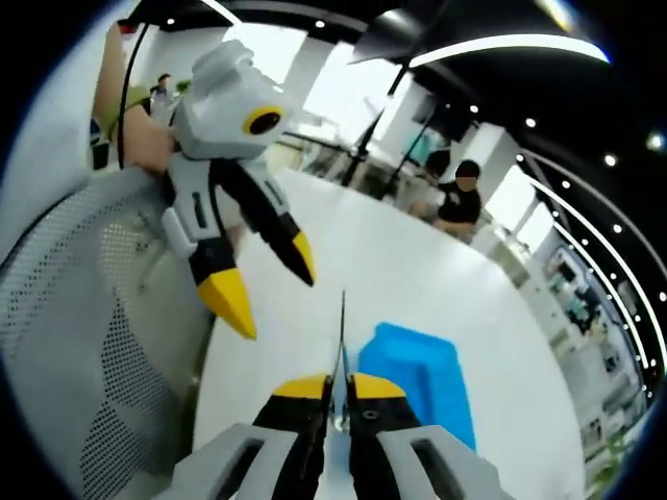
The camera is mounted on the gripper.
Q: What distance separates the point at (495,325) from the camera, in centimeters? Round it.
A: Roughly 46 centimeters.
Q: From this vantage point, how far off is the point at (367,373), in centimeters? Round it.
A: Maybe 21 centimeters.
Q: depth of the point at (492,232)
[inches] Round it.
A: Depth: 97 inches.
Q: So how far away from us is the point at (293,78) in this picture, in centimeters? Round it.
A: The depth is 277 centimeters.
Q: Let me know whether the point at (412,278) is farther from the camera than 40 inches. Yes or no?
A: No.
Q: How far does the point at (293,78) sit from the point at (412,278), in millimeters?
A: I get 4166 millimeters.
